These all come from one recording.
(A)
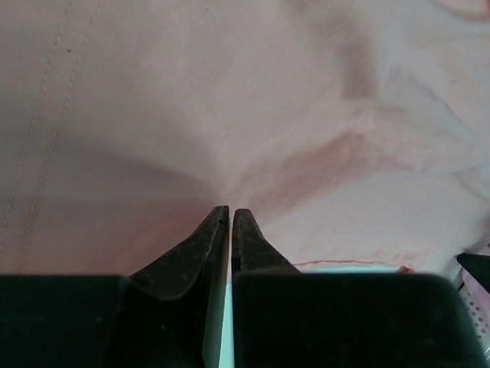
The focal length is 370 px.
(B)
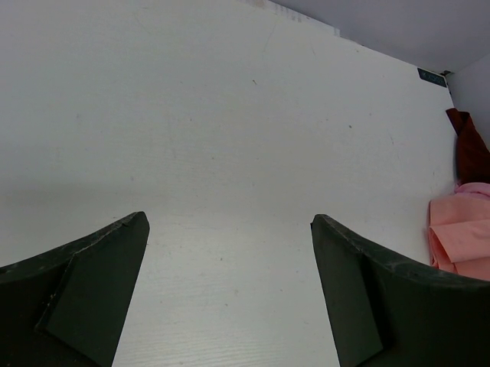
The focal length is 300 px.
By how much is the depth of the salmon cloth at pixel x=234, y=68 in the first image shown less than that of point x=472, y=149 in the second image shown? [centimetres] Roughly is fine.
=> 58 centimetres
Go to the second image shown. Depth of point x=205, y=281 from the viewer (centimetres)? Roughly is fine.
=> ~37 centimetres
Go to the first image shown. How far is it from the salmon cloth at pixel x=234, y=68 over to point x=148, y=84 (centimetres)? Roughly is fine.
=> ~3 centimetres
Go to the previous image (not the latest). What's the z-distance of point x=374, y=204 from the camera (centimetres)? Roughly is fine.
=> ~27 centimetres
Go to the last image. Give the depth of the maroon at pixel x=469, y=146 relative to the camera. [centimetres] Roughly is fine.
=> ~71 centimetres
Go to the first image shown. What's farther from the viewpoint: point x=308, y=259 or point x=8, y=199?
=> Point x=308, y=259
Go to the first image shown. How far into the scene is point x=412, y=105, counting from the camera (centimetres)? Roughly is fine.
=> ~21 centimetres
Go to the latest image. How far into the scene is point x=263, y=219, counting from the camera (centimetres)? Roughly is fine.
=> ~43 centimetres
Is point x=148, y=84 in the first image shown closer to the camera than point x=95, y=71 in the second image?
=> Yep
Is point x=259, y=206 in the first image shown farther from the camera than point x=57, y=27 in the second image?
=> Nope
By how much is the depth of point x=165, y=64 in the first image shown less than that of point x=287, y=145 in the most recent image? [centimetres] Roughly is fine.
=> 36 centimetres
